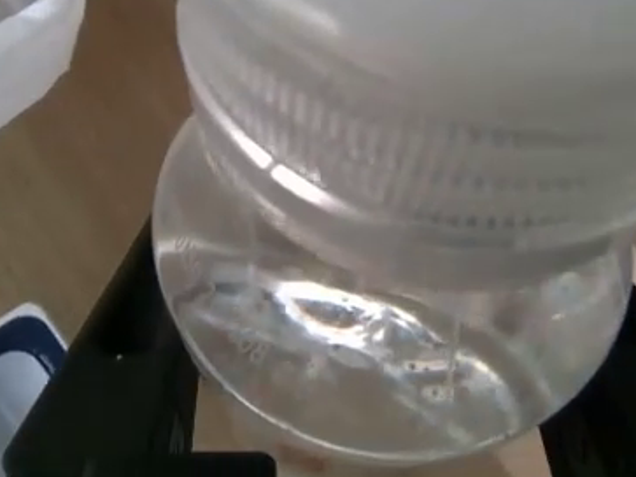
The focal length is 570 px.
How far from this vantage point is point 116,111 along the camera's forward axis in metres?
0.363

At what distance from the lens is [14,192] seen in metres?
0.308

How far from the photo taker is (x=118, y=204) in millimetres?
345

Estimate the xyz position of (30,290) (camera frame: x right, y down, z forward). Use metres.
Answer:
(-0.153, 0.027, 0.299)

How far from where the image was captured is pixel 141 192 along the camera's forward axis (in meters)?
0.358

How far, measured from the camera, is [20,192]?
310mm

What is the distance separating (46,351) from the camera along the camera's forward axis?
0.944ft

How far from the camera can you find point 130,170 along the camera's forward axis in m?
0.357

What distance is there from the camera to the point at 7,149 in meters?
0.312

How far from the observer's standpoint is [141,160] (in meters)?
0.363
